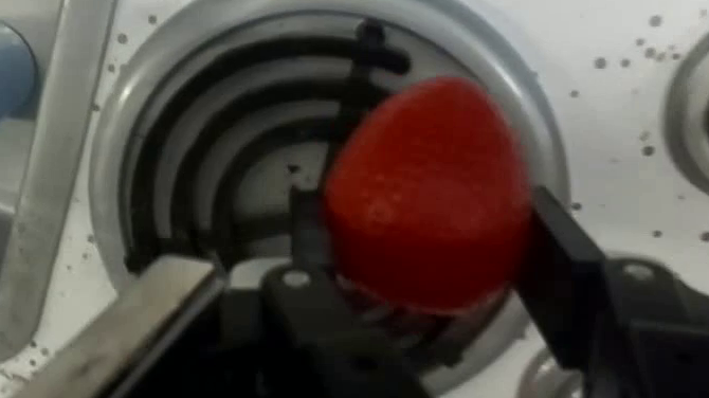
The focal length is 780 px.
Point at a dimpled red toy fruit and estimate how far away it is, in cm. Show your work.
Location: (424, 188)
Edges: (402, 91), (453, 313)
Size in the image = √((453 - 402)² + (313 - 91)²) = 228 px
Physical size ≈ 4.6 cm
Distance from the camera = focal length · physical size / size in the image = 780 · 4.6 / 228 = 15.7 cm
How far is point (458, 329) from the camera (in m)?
0.23
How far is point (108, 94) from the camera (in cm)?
23.1
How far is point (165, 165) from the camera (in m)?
0.23
